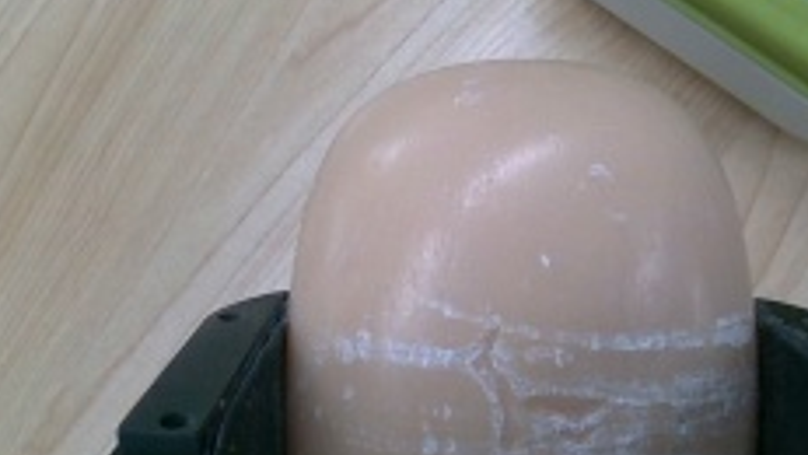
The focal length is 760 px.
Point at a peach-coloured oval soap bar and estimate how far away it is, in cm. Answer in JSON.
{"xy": [522, 330], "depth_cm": 7.4}
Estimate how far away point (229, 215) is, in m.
0.181
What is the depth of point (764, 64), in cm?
14.0
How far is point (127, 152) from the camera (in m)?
0.183
